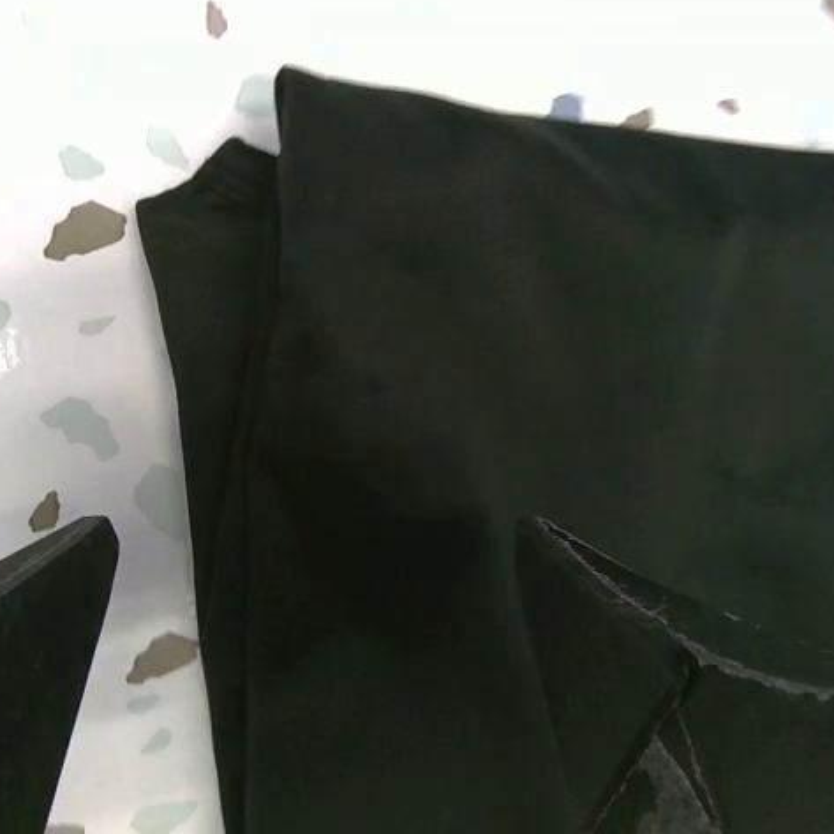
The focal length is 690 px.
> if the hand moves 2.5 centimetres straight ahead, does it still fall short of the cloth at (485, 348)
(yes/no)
Yes.
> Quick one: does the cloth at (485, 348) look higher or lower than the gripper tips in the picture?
In the picture, the cloth at (485, 348) appears higher than the gripper tips.
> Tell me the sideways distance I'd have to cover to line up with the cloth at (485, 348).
From here, 45 millimetres right.
